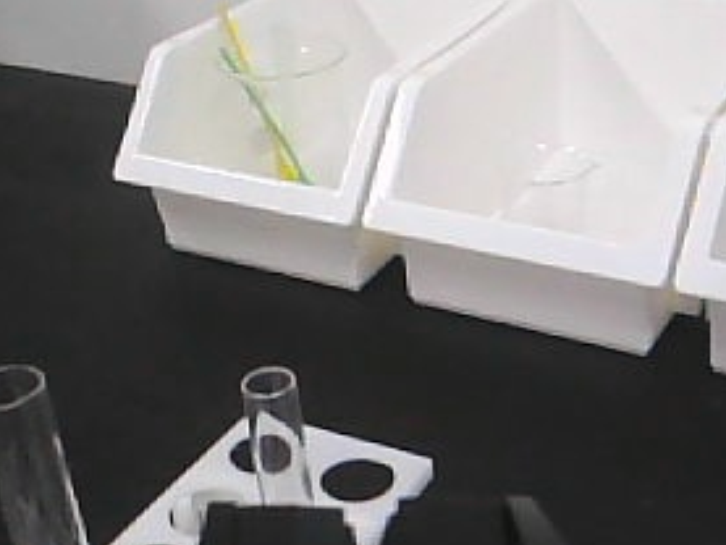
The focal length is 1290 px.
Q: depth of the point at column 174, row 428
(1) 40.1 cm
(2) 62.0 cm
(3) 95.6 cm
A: (2) 62.0 cm
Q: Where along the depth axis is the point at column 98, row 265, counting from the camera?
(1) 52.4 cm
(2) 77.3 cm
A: (2) 77.3 cm
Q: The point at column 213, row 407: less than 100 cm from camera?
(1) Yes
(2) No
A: (1) Yes
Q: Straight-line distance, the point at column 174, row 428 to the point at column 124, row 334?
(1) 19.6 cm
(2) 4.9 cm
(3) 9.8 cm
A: (3) 9.8 cm
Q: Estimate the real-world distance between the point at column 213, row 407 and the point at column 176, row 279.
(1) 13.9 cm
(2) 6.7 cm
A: (1) 13.9 cm
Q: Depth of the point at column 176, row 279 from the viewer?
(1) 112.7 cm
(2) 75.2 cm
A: (2) 75.2 cm
